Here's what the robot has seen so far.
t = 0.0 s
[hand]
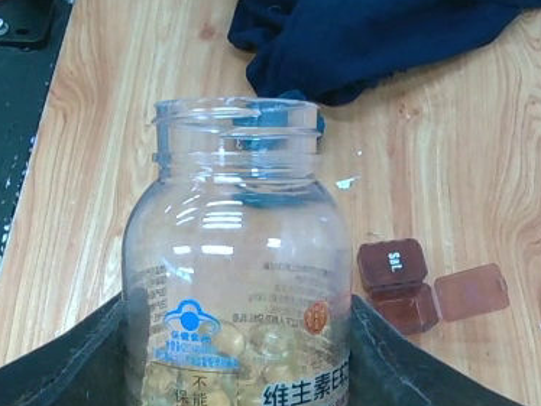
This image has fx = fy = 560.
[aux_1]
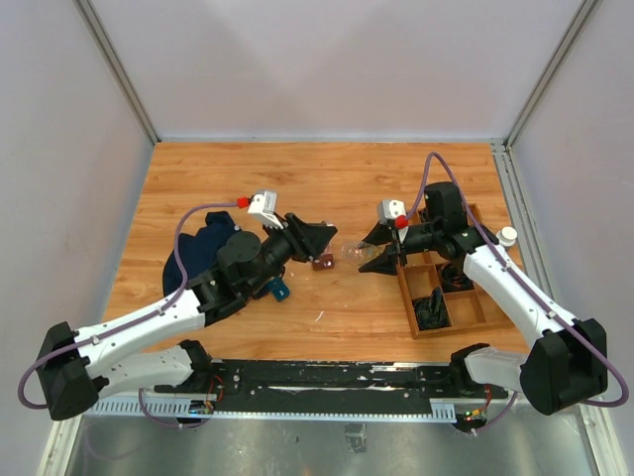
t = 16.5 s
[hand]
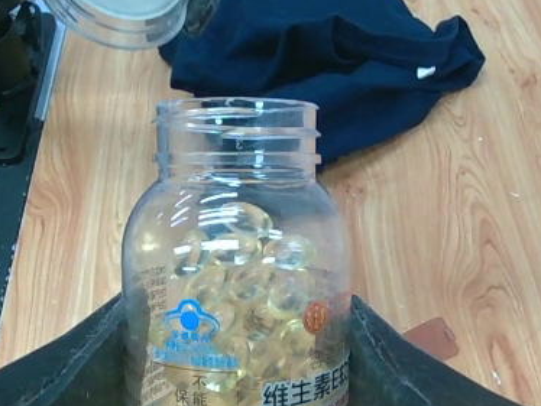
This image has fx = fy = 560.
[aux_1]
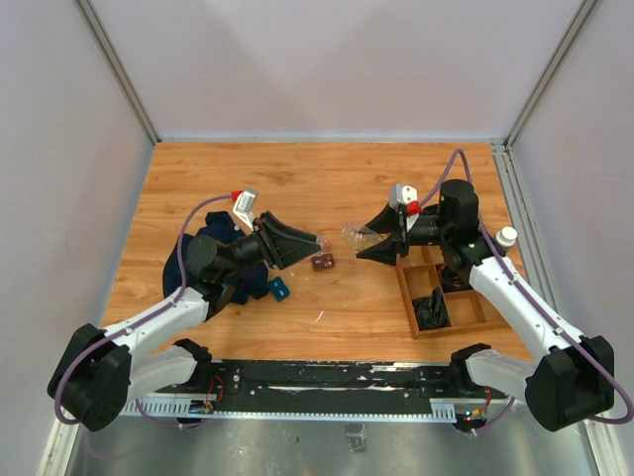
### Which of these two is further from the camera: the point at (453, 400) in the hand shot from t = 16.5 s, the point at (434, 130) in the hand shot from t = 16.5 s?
Probably the point at (434, 130) in the hand shot from t = 16.5 s.

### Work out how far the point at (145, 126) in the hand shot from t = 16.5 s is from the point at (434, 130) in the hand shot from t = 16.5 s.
~26.3 centimetres

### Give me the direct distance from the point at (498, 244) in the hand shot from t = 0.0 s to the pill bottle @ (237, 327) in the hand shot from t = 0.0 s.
They're about 31.9 centimetres apart.

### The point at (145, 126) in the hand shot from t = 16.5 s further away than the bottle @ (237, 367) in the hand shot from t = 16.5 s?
yes

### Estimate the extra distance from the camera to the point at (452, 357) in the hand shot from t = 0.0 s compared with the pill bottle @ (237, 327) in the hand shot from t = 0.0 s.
It's 24.0 centimetres farther away.

